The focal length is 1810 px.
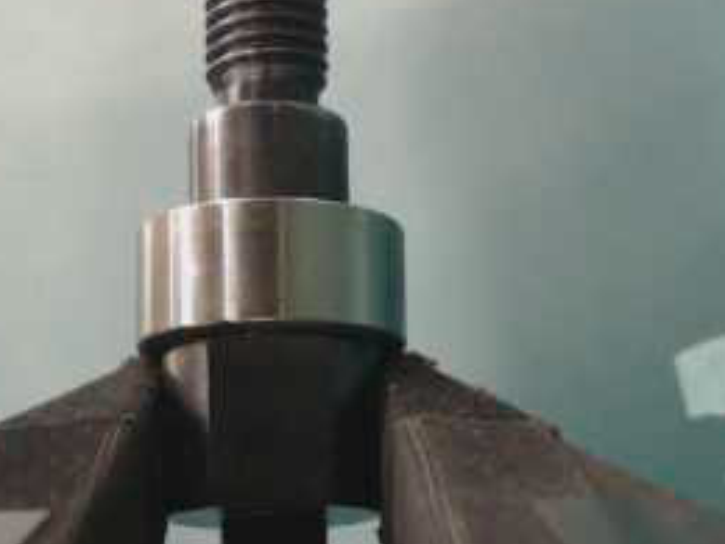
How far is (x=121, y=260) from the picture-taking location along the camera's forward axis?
0.284 m

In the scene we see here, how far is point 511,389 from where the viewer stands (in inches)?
10.13

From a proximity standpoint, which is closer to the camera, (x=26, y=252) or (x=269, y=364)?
(x=269, y=364)

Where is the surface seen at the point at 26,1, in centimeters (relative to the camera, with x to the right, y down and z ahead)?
(-5.9, -4.7, 31.8)

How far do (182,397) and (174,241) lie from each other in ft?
0.045

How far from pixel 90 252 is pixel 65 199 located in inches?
0.47

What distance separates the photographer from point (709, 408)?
24.9 cm

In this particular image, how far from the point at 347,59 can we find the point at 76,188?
49 millimetres

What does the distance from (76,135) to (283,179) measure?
146 millimetres

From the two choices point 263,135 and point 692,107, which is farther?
point 692,107

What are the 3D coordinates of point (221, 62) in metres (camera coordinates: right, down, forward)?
(-0.013, -0.019, 0.165)

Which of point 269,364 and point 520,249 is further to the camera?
point 520,249

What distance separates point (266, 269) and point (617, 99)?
5.26 inches

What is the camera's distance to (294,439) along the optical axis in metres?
0.155

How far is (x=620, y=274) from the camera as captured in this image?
263mm

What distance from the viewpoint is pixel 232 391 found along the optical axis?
0.508ft

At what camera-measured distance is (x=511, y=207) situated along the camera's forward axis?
10.75 inches

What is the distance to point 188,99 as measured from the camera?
0.298m

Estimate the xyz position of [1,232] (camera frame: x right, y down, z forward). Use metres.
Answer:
(-0.059, -0.006, 0.293)

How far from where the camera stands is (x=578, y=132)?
277 mm

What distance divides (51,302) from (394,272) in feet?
0.434
